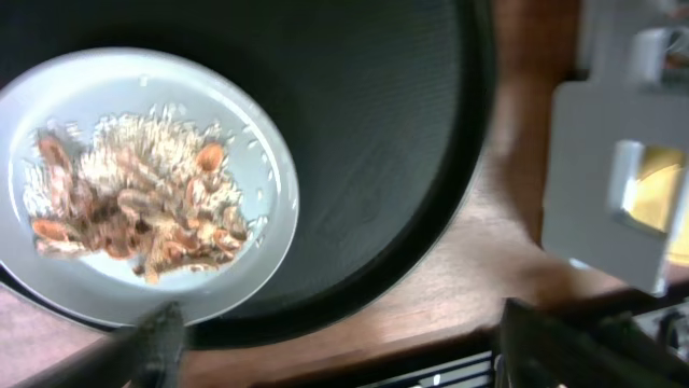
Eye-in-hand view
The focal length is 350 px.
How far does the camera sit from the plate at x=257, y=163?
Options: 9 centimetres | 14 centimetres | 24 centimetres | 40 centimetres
24 centimetres

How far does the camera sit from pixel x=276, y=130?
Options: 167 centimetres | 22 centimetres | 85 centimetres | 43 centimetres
22 centimetres

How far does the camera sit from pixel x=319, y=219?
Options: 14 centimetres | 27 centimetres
27 centimetres

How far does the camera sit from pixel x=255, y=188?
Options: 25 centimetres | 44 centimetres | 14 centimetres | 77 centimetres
25 centimetres

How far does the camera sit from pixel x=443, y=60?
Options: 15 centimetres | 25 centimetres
25 centimetres

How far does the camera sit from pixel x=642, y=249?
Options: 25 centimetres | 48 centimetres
25 centimetres

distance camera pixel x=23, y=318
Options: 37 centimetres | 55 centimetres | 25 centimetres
25 centimetres

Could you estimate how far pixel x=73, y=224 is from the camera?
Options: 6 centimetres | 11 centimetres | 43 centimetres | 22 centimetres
22 centimetres

